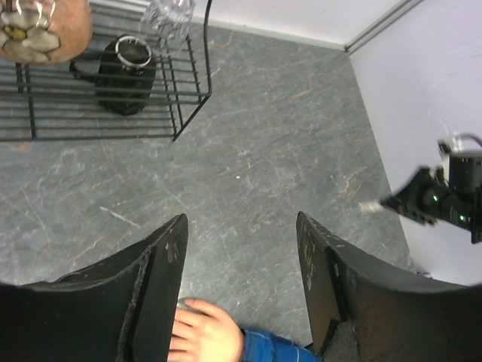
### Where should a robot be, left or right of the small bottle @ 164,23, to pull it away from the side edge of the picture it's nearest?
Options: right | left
right

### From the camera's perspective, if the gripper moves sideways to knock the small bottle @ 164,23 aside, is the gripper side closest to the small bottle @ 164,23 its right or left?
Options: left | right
left

